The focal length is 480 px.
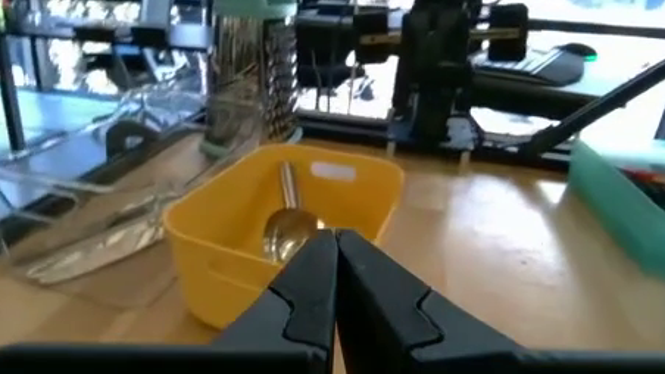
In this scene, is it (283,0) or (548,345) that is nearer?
(548,345)

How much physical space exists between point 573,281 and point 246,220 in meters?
0.301

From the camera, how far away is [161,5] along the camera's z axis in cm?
273.3

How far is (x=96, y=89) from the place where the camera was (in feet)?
11.450

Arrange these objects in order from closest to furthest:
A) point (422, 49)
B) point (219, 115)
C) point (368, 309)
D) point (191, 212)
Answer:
point (368, 309) → point (191, 212) → point (422, 49) → point (219, 115)

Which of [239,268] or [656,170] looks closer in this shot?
[239,268]

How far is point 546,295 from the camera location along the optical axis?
1.405ft

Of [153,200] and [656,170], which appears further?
[656,170]

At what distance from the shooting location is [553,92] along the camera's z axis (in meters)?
0.909

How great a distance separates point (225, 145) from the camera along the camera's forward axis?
0.622m

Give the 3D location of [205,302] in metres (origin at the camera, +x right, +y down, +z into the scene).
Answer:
(-0.090, 0.081, 0.331)

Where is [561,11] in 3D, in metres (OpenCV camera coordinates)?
(1.480, -1.149, 3.193)

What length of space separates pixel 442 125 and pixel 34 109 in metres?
3.460

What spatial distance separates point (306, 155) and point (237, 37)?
197 millimetres

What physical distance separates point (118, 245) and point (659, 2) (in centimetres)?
367.9

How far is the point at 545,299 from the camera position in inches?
16.59

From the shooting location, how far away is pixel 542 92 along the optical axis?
35.94 inches

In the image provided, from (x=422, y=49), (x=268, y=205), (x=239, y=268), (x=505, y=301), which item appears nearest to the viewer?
(x=239, y=268)

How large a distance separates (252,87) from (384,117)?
29.7cm

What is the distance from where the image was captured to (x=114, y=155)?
2.020ft

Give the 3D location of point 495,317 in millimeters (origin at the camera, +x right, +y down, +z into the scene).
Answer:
(127, 102, 393)

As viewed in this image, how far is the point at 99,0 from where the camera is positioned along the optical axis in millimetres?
3444

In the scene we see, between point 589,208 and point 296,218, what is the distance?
0.384 m
